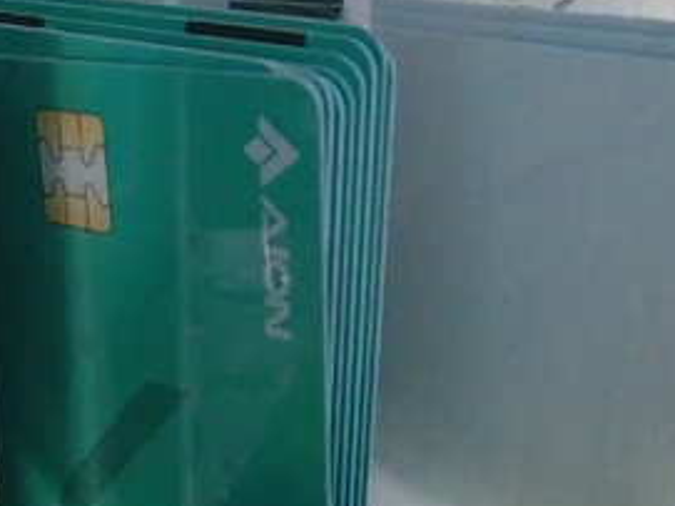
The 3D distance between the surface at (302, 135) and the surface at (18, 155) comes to 3cm.
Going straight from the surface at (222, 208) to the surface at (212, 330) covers 1cm.
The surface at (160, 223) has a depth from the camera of 8cm.
